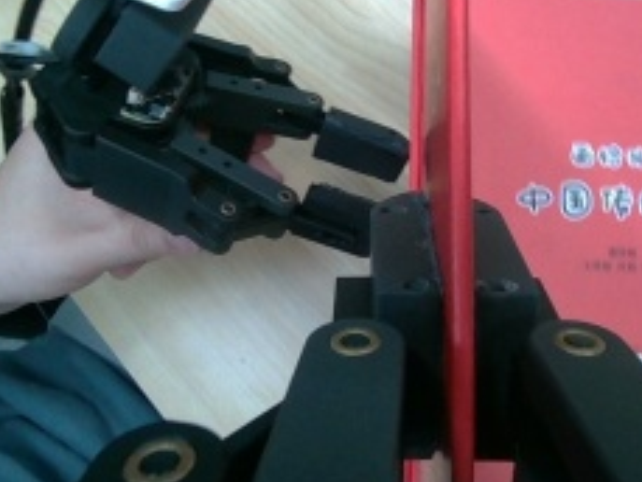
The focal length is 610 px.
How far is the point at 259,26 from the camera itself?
36.3 centimetres

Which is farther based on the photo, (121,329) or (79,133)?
(121,329)

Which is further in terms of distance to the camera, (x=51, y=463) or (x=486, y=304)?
(x=51, y=463)

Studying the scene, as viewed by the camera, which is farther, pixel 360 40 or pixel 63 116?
pixel 360 40

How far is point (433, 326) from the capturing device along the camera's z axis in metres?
0.079

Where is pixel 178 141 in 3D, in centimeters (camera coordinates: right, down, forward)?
(-4.9, -3.4, 21.3)

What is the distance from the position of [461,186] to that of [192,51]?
7.40 inches

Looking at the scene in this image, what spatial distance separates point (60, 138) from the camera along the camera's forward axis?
21.9 centimetres

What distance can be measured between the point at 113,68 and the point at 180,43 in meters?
0.025

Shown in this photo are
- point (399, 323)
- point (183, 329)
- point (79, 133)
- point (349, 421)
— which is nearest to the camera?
point (349, 421)

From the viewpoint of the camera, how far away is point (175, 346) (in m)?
0.377

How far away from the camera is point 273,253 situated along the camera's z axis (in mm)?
351

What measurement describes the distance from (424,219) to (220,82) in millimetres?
163

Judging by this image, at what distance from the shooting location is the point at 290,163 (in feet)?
1.145

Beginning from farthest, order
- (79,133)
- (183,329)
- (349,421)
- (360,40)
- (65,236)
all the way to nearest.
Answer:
(183,329) → (360,40) → (65,236) → (79,133) → (349,421)

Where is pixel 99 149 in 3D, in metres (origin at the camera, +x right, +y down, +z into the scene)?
(-0.073, -0.031, 0.209)

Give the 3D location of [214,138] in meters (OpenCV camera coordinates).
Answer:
(-0.044, -0.043, 0.259)

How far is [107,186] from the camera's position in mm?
218

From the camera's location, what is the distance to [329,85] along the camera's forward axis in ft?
1.117

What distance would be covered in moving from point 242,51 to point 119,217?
8.4 centimetres

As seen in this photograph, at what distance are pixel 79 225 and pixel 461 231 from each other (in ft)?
0.706

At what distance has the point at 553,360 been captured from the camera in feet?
0.217
